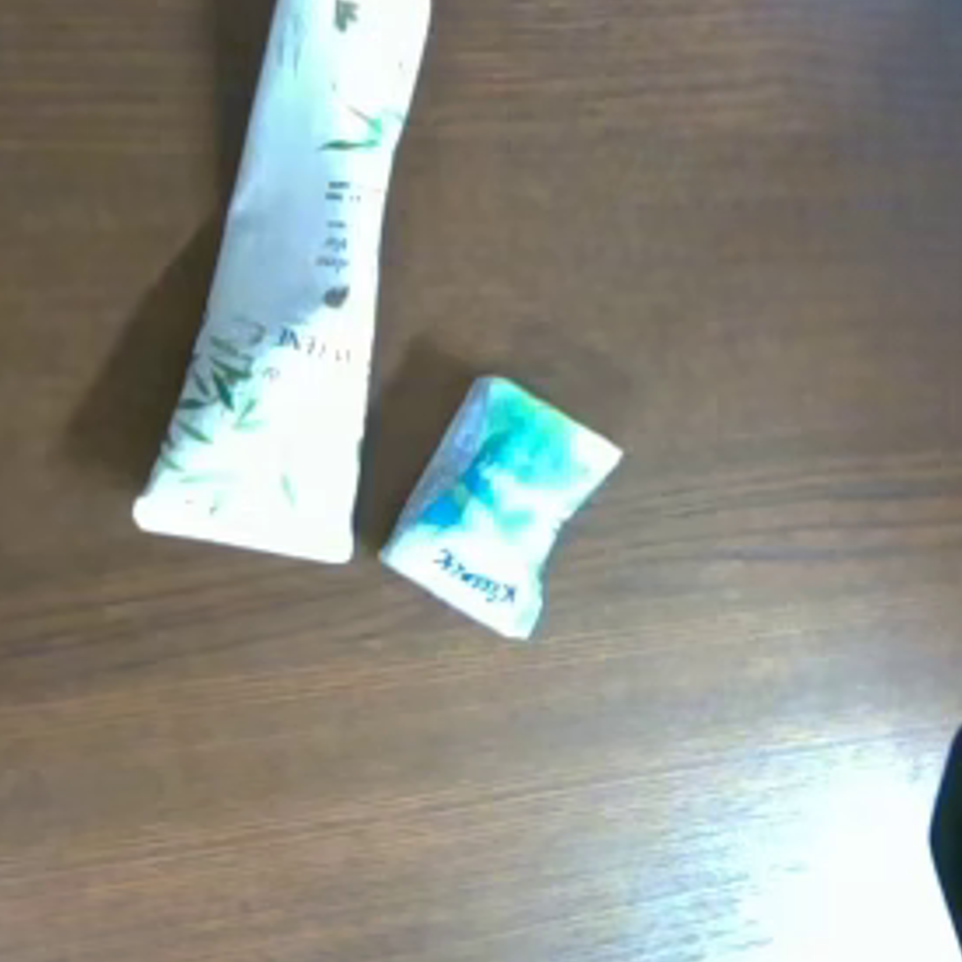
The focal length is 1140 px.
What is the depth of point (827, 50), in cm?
43.8
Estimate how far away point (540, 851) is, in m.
0.40
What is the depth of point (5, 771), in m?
0.36
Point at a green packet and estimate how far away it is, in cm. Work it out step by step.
Location: (515, 467)
Endpoints: (450, 602), (556, 409)
Size in the image = √((556 − 450)² + (602 − 409)²) = 220 px
Actual size ≈ 7.1 cm
Depth = focal length × actual size ÷ size in the image = 1140 × 7.1 ÷ 220 = 36.8 cm
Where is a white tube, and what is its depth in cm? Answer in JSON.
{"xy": [253, 484], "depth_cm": 35.4}
